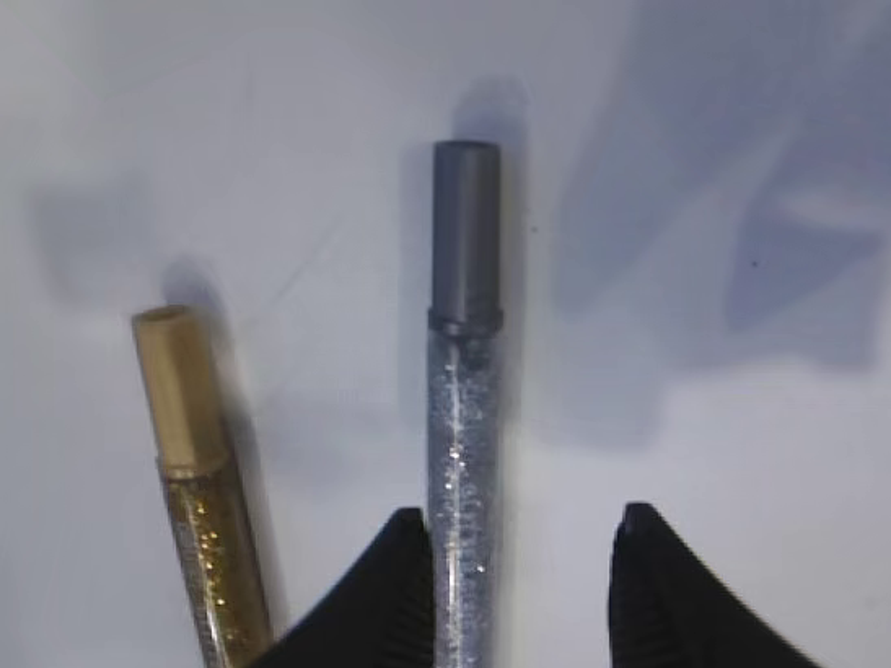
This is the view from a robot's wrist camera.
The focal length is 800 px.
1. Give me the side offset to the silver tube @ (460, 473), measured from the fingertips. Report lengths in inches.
0.4 inches to the left
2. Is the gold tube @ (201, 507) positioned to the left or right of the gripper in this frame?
Left
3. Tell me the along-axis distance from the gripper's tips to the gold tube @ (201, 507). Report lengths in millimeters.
Around 40 millimeters
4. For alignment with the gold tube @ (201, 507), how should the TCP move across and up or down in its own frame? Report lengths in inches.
2.5 inches to the left, 0.9 inches down
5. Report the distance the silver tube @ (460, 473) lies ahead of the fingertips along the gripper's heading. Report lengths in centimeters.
Around 3.5 centimeters
